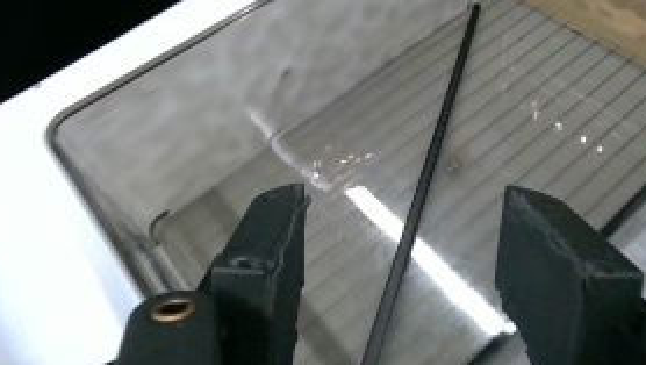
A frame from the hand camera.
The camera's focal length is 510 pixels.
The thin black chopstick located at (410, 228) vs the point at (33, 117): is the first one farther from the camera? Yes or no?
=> no
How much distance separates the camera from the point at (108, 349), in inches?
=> Estimated at 8.6 in.
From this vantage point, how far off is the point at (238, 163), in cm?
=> It's about 25.6 cm away.
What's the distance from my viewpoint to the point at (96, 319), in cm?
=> Around 22.7 cm.
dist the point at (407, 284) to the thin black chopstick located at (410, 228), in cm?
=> Around 2.5 cm.
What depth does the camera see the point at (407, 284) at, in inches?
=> That's 8.2 in.
